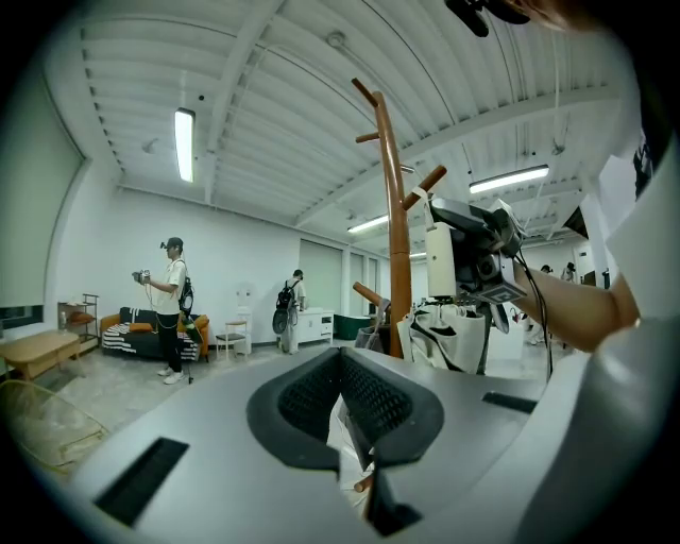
What's the depth to the rack at <398, 235>? Use m. A rough figure will do. Answer: Around 0.3 m.
What's the depth to the surface at <282, 261>? Use m. A rough figure will do. Answer: Around 4.5 m.
What's the depth to the surface at <298, 233>? Use m. A rough figure will do. Answer: Around 4.9 m.
What's the depth to the surface at <255, 210>? Use m. A rough figure will do. Answer: Around 3.8 m.
